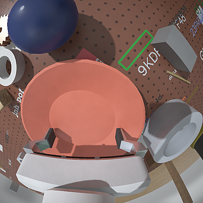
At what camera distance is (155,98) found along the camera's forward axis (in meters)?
0.141

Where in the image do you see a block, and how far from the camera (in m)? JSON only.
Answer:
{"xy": [1, 100], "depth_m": 0.097}

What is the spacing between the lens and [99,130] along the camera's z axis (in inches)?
5.88

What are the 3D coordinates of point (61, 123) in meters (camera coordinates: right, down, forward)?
(-0.058, 0.033, 0.140)

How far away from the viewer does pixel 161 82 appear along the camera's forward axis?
13.1cm

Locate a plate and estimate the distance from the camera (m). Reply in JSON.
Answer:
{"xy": [83, 108], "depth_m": 0.132}

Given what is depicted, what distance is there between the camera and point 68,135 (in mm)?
150

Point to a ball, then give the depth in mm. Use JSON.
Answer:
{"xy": [41, 24], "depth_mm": 44}

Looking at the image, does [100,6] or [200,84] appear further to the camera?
[200,84]

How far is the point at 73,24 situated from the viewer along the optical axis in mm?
64

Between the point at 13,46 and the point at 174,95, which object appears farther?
the point at 174,95

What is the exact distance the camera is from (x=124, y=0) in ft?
0.265

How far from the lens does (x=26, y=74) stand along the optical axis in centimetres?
10.9

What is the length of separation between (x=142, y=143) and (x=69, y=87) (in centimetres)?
16.8

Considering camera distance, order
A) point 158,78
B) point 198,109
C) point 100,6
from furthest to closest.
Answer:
point 198,109
point 158,78
point 100,6

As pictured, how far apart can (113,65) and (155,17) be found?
97 millimetres

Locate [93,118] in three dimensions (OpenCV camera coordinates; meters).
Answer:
(-0.011, 0.024, 0.140)

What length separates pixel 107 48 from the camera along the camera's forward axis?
108 millimetres

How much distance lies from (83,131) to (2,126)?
0.603 ft

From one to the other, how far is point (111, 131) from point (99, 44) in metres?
0.122
